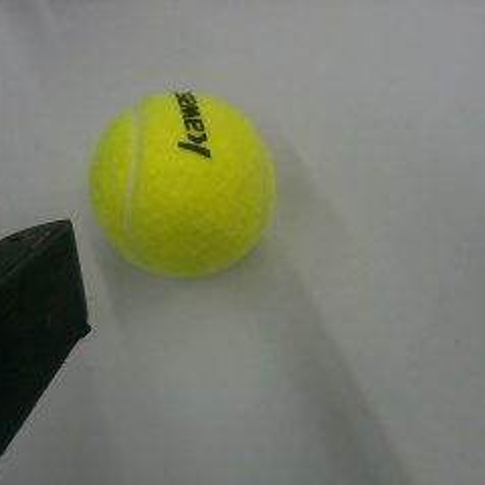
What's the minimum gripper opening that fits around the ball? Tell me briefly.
The estimated width of the ball is 6.1cm.

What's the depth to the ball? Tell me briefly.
From the lens, the ball is about 13.5cm away.

